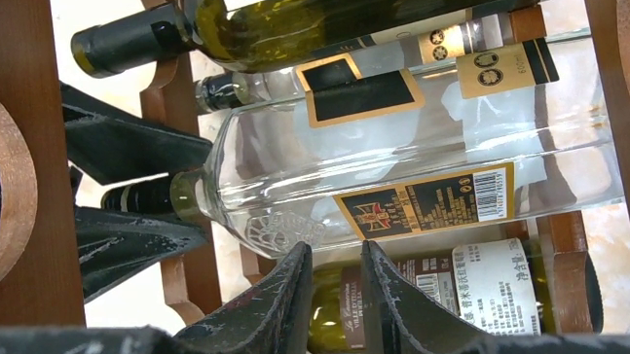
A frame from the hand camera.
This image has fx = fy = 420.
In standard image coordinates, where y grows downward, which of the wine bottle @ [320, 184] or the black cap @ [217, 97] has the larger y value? the wine bottle
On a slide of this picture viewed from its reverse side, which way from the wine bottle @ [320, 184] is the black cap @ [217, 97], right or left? right
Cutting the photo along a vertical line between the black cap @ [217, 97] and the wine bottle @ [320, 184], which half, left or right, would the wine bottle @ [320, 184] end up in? right
